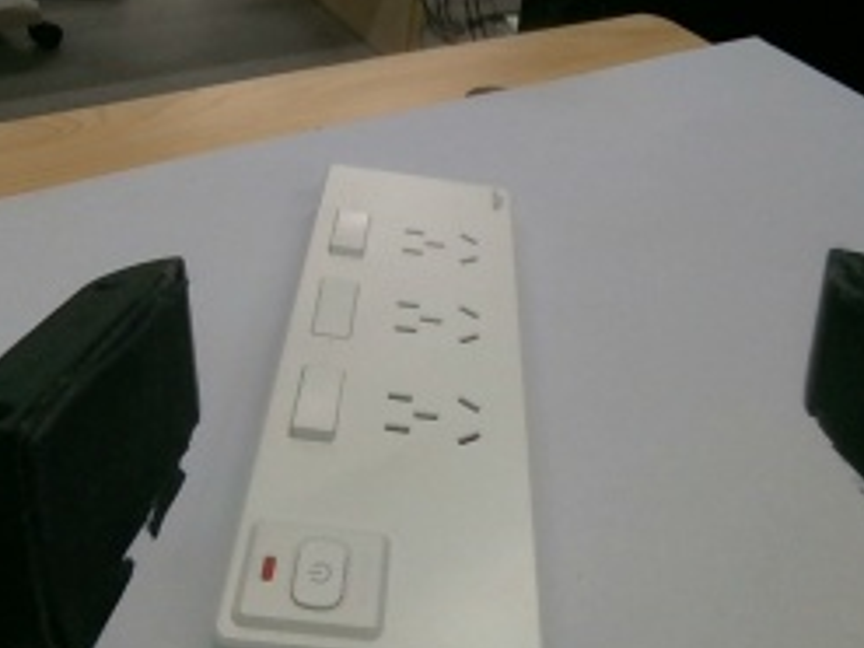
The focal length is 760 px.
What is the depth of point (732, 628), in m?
0.23
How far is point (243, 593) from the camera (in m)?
0.19
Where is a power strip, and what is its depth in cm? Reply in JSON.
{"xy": [383, 551], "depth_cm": 21.0}
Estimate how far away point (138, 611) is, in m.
0.21
